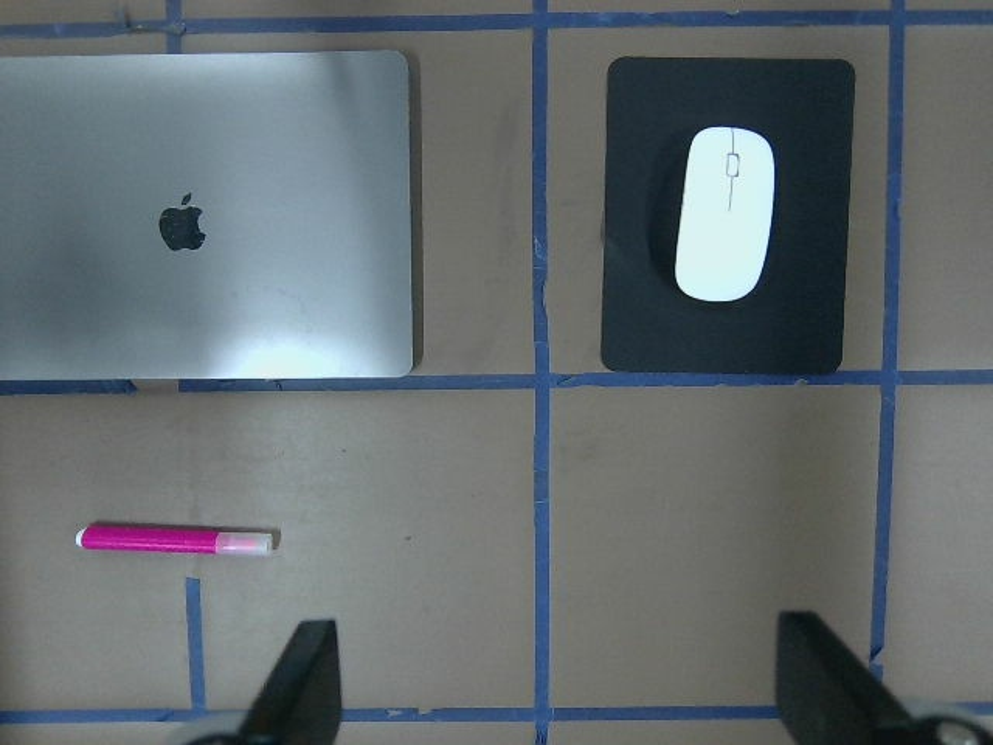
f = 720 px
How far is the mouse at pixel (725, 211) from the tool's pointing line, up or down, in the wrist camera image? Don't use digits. thirteen centimetres up
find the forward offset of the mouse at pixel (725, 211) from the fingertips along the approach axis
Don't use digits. thirty-two centimetres
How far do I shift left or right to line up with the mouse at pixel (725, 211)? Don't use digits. thirteen centimetres right
